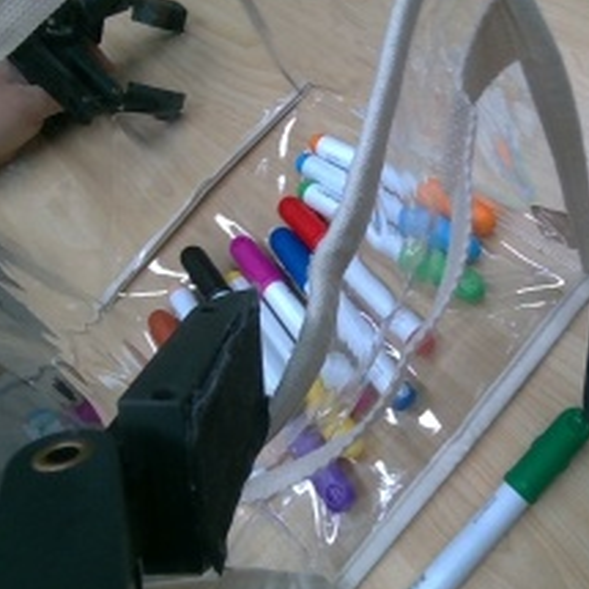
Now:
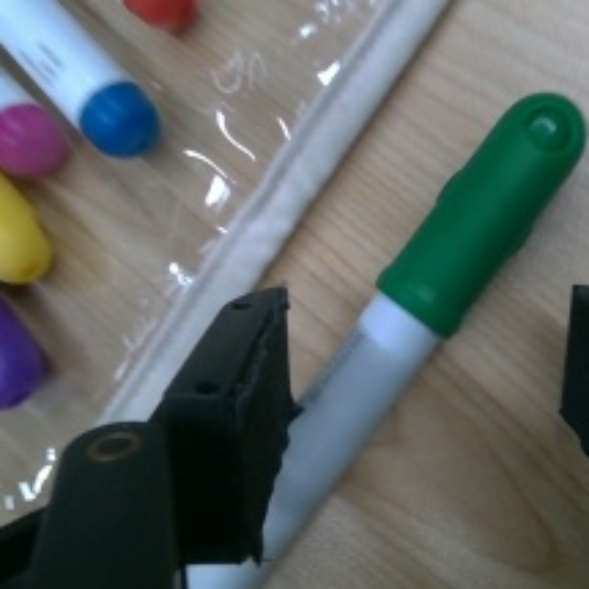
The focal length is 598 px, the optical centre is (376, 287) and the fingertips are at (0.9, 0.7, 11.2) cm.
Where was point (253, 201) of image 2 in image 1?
[454, 436]
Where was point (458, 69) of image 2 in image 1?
[546, 387]
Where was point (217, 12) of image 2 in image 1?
[448, 355]
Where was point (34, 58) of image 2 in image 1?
[370, 368]
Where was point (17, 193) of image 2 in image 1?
[352, 420]
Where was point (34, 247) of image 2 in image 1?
[356, 446]
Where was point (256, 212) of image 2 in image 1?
[454, 441]
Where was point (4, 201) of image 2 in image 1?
[346, 423]
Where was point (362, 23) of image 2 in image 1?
[506, 365]
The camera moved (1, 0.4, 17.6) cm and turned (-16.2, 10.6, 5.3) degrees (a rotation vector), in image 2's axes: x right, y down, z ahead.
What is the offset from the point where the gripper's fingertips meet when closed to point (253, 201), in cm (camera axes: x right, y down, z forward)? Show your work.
Match in image 1: (454, 436)
Lens distortion: small
Corrected for the turn = (454, 436) rotated by (16.2, -10.6, -5.3) degrees = (347, 261)
Shift in x = 347 - 253 = 94 px
Pixels from centre = 347 - 376 = -29 px
Depth = (focal length * move right - pixels from centre * move ahead) / shift = (598 * 1 - (-29) * 17.6) / 94 = (598 - (-510.4)) / 94 = 1108.4 / 94 = 11.8 cm
Right of the camera = (x - centre x) * depth / focal length = (253 - 376) * 11.8 / 598 = -2.4 cm
Down from the camera = (y - centre y) * depth / focal length = (201 - 287) * 11.8 / 598 = -1.7 cm
Offset = (right, down, depth) - fingertips = (-2.4, -1.7, 11.8) - (0.9, 0.7, 11.2) = (-3.3, -2.4, 0.6) cm
Would closing now pinch that exact spot? no
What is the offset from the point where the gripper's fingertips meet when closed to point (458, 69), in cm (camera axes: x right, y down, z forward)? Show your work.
Match in image 1: (546, 387)
Lens distortion: small
Corrected for the turn = (546, 387) rotated by (16.2, -10.6, -5.3) degrees = (431, 205)
Shift in y = 205 - 69 = 136 px
Pixels from centre = 205 - 287 = -82 px
Depth = (focal length * move down - pixels from centre * move ahead) / shift = (598 * 0.4 - (-82) * 17.6) / 136 = (239.2 - (-1443.2)) / 136 = 1682.4 / 136 = 12.4 cm
Right of the camera = (x - centre x) * depth / focal length = (458 - 376) * 12.4 / 598 = 1.7 cm
Down from the camera = (y - centre y) * depth / focal length = (69 - 287) * 12.4 / 598 = -4.5 cm
Offset = (right, down, depth) - fingertips = (1.7, -4.5, 12.4) - (0.9, 0.7, 11.2) = (0.8, -5.2, 1.2) cm
Would closing now pinch that exact spot? no
